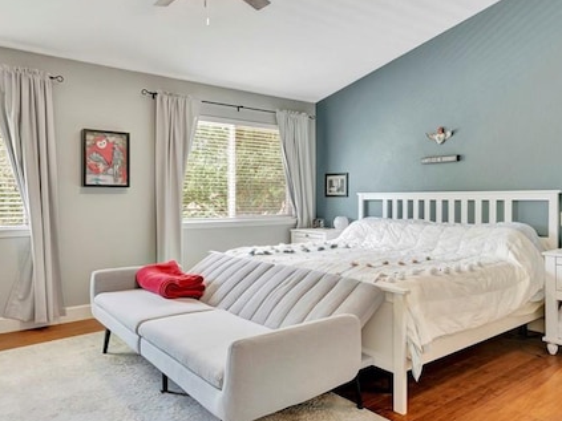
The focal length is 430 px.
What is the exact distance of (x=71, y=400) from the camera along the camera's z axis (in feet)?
7.94

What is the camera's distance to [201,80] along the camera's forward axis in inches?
193

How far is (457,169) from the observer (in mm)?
4540

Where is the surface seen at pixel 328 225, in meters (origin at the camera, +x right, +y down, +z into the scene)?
(0.64, 0.21, 5.99)

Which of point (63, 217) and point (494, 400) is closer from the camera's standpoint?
point (494, 400)

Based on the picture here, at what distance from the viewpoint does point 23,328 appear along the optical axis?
3.73m

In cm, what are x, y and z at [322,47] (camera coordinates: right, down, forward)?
(40, -164, 450)

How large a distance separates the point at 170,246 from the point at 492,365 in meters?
3.15

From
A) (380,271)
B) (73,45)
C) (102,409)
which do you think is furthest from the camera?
(73,45)

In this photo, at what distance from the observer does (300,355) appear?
6.33 feet

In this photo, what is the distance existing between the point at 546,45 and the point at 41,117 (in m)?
4.41

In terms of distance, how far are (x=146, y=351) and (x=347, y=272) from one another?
1.32 m

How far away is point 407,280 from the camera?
2.57 meters

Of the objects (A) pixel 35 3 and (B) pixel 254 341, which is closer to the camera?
(B) pixel 254 341

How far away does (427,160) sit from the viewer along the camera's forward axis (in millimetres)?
4767

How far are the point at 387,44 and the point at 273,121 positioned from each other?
1652 mm

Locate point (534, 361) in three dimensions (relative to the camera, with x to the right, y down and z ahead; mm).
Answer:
(1851, 1115, 3236)

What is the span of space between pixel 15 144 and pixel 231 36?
2151 millimetres

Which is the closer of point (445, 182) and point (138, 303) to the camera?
point (138, 303)

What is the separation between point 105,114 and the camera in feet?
14.1

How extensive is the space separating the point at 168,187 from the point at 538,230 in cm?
353

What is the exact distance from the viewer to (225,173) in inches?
208

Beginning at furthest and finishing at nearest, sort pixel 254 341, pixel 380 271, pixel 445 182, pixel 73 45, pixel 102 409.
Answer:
pixel 445 182
pixel 73 45
pixel 380 271
pixel 102 409
pixel 254 341
